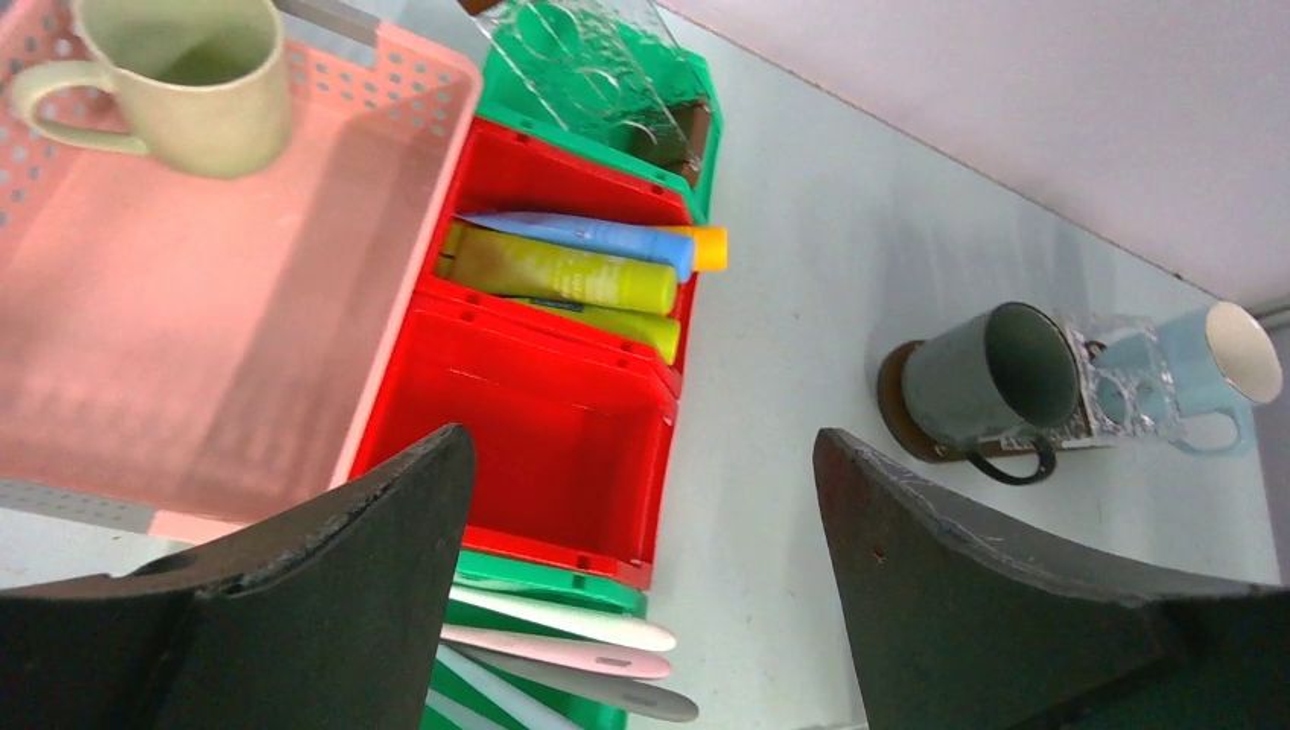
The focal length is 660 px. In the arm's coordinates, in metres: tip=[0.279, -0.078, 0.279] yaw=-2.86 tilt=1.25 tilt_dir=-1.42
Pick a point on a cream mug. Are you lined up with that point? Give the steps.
Cream mug: at (186, 61)
Where the gripper would land, going straight down: (504, 536)
Gap right in the picture ≈ -0.204 m
Gap up in the picture ≈ 0.279 m
Picture right, in the arm's axes = (cos(yaw), sin(yaw)) = (cos(-2.86), sin(-2.86)) = (-0.961, -0.278)
Picture up, in the arm's axes = (-sin(yaw), cos(yaw)) = (0.278, -0.961)
Move = gap right × picture right + gap up × picture up = -0.204 × (-0.961, -0.278) + 0.279 × (0.278, -0.961) = (0.274, -0.211) m
Target = tip + move = (0.279, -0.078) + (0.274, -0.211) = (0.553, -0.289) m
Distance to move = √(0.274² + (-0.211)²) = 0.346 m
Lined up (within 0.02 m)? 0.346 ≥ 0.02, so no
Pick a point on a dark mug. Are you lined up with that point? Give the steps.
Dark mug: at (983, 356)
Where the gripper would land, going straight down: (504, 536)
Gap right in the picture ≈ 0.296 m
Gap up in the picture ≈ 0.119 m
Picture right, in the arm's axes = (cos(yaw), sin(yaw)) = (cos(-2.86), sin(-2.86)) = (-0.961, -0.278)
Picture up, in the arm's axes = (-sin(yaw), cos(yaw)) = (0.278, -0.961)
Move = gap right × picture right + gap up × picture up = 0.296 × (-0.961, -0.278) + 0.119 × (0.278, -0.961) = (-0.251, -0.197) m
Target = tip + move = (0.279, -0.078) + (-0.251, -0.197) = (0.028, -0.275) m
Distance to move = √((-0.251)² + (-0.197)²) = 0.319 m
Lined up (within 0.02 m)? 0.319 ≥ 0.02, so no
